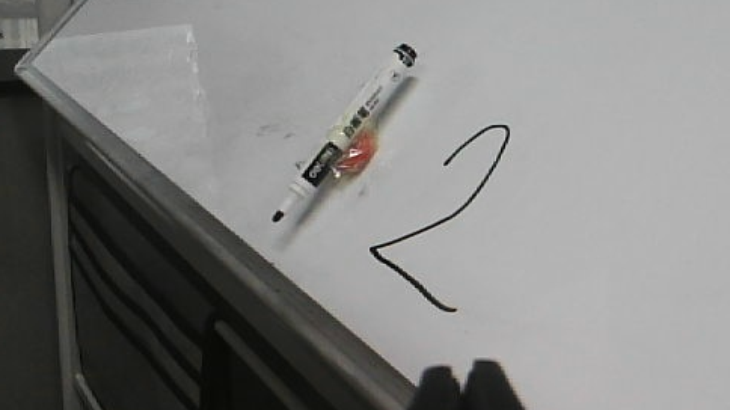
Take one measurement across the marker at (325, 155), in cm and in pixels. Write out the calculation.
True size ~ 13.7 cm
Endpoints: (273, 220), (412, 50)
Size in pixels = sqrt((412 - 273)**2 + (220 - 50)**2) = 220 px
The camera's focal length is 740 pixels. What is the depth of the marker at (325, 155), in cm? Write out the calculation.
Depth = focal length * true size / size in pixels = 740 * 13.7 / 220 = 46.1 cm
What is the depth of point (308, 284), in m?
0.432
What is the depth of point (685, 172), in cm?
34.8
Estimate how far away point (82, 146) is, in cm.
70.4
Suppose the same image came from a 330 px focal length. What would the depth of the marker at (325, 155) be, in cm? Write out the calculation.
Depth = focal length * true size / size in pixels = 330 * 13.7 / 220 = 20.6 cm
